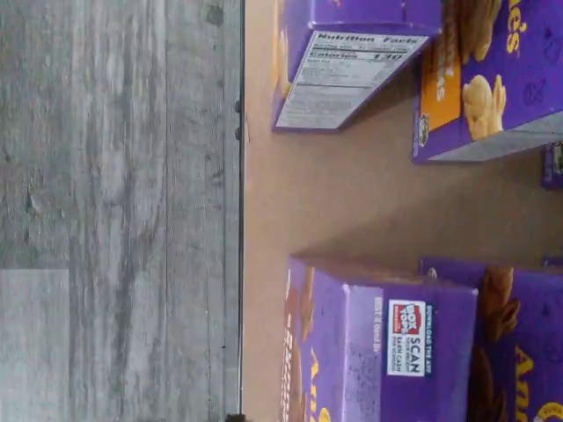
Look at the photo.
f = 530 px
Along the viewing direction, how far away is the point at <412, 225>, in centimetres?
I'd say 38.7 centimetres.
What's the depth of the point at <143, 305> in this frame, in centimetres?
It's about 43.5 centimetres away.
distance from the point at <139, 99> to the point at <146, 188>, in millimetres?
73 millimetres or so.
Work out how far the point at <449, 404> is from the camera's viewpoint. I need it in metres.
0.178 metres or so.
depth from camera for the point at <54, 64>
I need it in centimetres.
Its depth is about 43.0 centimetres.
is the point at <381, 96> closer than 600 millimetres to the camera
yep
